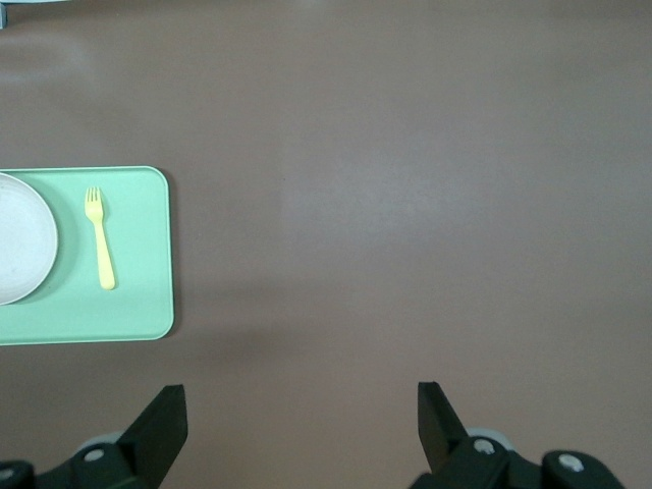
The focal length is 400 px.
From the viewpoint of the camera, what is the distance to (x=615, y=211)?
2.059 feet

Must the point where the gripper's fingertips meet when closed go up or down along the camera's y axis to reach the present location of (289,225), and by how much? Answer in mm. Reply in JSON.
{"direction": "up", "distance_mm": 92}

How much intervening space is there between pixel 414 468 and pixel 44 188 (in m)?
0.730

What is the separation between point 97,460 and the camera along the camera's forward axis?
10.1cm

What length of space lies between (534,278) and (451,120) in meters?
0.284

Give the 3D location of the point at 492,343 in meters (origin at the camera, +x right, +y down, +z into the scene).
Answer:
(0.263, 0.157, 0.630)

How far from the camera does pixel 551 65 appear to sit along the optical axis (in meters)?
0.617

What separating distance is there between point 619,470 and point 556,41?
70.2 cm

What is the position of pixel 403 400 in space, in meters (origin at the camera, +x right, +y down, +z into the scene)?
(0.121, 0.248, 0.629)

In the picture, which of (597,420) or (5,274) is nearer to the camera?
(5,274)

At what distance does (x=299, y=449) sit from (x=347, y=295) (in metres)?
0.260

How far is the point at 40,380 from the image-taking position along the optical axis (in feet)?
2.010

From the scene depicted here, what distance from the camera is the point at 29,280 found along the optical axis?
1.976ft

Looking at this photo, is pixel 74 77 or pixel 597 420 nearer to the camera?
pixel 74 77

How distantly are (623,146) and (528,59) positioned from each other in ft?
0.680

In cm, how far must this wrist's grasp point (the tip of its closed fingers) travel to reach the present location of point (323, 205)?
46.8

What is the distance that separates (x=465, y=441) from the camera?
0.357 ft

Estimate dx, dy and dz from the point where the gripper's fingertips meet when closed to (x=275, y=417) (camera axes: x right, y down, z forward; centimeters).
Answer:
(-7.4, 21.3, 46.1)

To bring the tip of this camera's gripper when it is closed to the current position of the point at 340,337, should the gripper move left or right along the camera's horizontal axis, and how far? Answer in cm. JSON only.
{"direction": "right", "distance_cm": 3.0}

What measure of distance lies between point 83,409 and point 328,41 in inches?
27.27

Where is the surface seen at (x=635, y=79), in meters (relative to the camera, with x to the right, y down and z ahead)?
(0.487, -0.264, 0.621)

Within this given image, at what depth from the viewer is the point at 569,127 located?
0.621m

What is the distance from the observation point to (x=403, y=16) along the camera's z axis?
608 millimetres

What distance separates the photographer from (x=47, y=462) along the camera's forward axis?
2.024 ft
